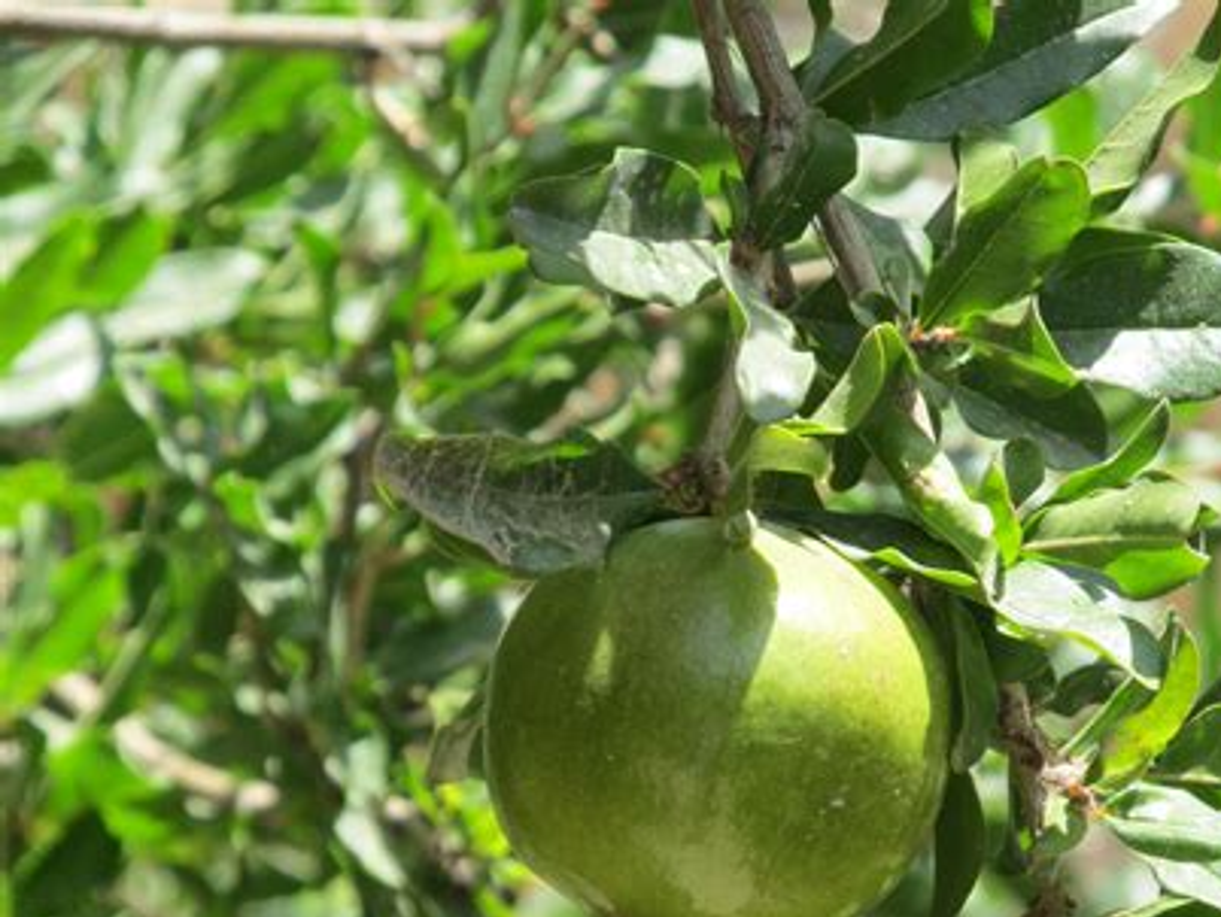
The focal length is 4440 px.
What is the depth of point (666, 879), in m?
0.611
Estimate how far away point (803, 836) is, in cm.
60.9
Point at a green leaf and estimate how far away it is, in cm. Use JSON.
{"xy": [1183, 317], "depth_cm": 65.1}
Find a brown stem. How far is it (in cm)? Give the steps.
Position in the image: (1025, 754)
Edge pixels: (1012, 681), (1037, 830)
Apparent size = sqrt((1037 - 1012)^2 + (830 - 681)^2) = 151 px
True size: about 2.2 cm
Distance from the camera = focal length * true size / apparent size = 4440 * 2.2 / 151 = 64.7 cm
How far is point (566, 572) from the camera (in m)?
0.617
